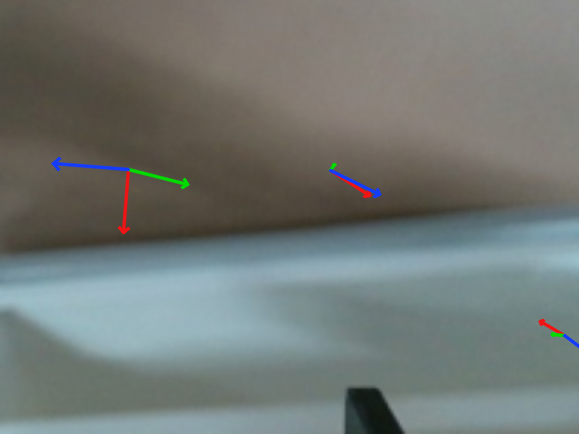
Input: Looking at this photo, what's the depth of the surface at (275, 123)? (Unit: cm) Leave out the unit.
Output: 25.1
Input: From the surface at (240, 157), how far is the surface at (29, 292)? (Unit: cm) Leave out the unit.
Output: 10.0
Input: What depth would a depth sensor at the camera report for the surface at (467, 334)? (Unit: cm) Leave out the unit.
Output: 28.2
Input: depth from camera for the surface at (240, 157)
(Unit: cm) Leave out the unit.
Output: 25.9
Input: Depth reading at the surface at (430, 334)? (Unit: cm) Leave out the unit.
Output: 28.2
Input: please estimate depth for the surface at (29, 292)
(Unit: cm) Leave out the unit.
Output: 26.5
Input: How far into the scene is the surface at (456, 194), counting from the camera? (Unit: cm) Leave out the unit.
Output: 27.3
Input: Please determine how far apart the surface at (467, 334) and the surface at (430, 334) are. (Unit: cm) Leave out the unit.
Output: 1.4
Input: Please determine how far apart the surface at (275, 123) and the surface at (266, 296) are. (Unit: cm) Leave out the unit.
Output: 6.6
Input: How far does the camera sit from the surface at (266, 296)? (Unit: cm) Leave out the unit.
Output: 26.6
